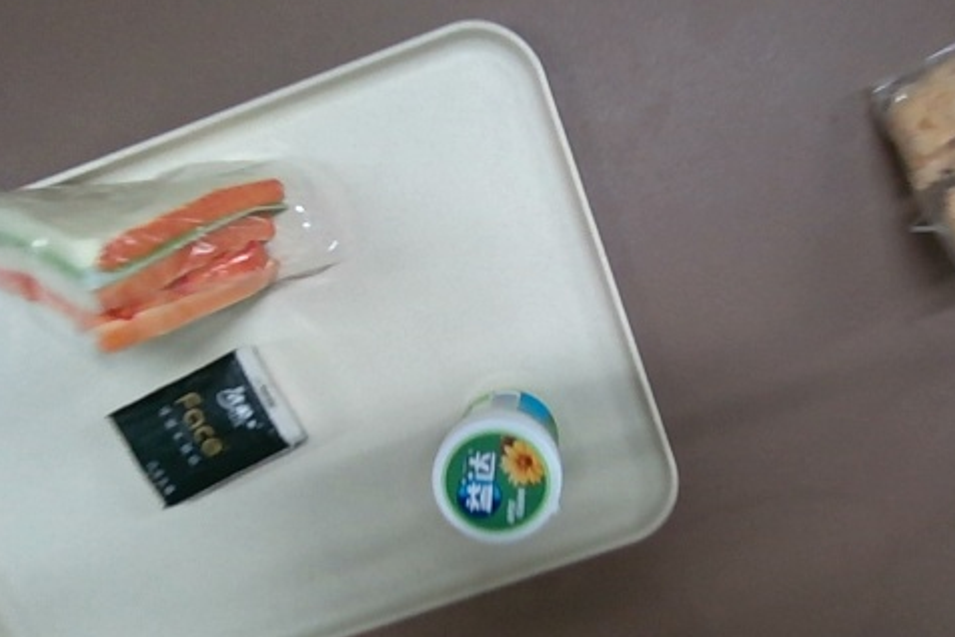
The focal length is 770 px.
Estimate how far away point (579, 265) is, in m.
0.385
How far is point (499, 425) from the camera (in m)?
0.317
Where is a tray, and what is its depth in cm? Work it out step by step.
Pixel: (165, 597)
Edges: (177, 130), (346, 635)
Apparent size = sqrt((346 - 177)^2 + (635 - 130)^2) = 533 px
Actual size: about 27.0 cm
Distance from the camera = focal length * actual size / apparent size = 770 * 27.0 / 533 = 39.0 cm
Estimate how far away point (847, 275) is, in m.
0.390
